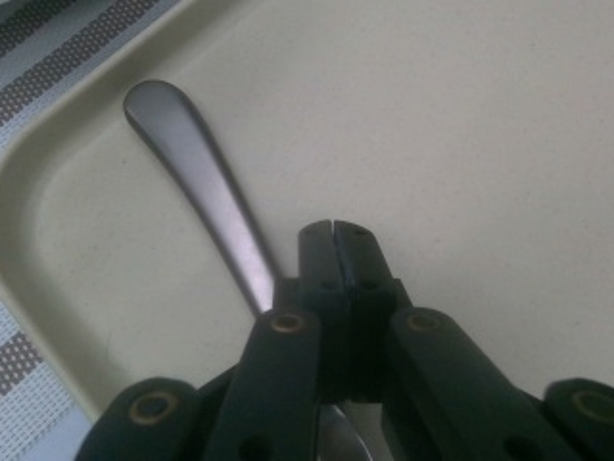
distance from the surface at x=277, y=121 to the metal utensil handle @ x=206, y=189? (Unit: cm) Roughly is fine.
3 cm
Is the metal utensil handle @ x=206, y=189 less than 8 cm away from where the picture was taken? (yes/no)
no
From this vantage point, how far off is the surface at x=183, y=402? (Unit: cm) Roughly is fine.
6 cm
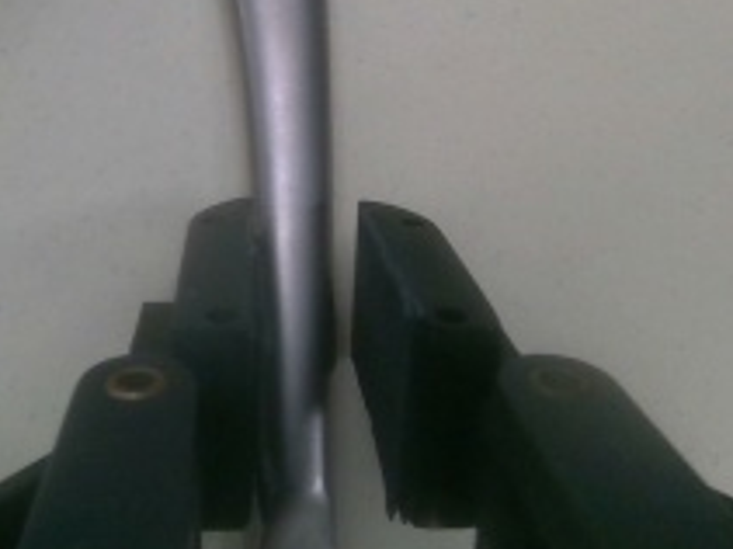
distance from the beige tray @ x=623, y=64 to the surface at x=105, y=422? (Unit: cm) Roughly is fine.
11 cm
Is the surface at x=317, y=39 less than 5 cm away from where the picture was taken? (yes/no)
no
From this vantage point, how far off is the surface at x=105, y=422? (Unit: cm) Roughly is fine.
6 cm
